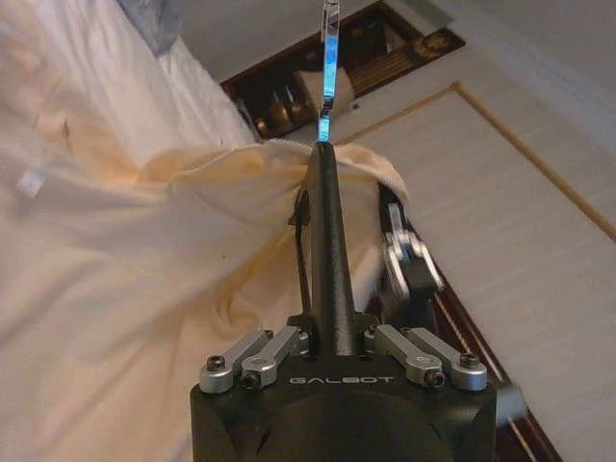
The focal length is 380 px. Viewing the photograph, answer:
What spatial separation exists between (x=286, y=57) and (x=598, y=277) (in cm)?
305.7

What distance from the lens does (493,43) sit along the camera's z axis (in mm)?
2700

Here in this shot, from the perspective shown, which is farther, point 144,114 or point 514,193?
point 514,193

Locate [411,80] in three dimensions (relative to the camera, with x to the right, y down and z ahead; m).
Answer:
(0.751, -1.154, 2.798)

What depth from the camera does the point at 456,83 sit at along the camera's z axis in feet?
8.569

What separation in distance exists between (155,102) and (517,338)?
1.682m

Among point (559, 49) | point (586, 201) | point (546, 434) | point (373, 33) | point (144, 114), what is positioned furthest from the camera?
point (373, 33)

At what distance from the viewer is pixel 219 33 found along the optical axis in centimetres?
335.2

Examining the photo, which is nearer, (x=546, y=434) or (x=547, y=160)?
(x=546, y=434)

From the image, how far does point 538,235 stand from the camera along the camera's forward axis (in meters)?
1.875

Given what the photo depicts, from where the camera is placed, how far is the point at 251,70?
358.5 cm

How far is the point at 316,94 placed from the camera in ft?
8.344

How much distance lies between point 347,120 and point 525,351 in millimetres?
1890

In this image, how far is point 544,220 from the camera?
190.5 cm

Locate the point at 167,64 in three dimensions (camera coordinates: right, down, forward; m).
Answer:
(-0.408, -0.494, 1.081)

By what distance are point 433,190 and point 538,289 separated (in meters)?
0.778

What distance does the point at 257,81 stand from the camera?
142.20 inches

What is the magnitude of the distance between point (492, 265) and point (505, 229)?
221 mm

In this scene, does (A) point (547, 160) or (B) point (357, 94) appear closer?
(A) point (547, 160)

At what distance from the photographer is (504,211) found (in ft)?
6.570

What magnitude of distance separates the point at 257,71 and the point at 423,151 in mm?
1976

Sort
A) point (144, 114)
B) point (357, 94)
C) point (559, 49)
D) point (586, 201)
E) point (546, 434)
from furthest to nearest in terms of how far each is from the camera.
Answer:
point (357, 94), point (559, 49), point (586, 201), point (546, 434), point (144, 114)

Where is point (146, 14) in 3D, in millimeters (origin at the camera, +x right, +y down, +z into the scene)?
(-408, -553, 939)
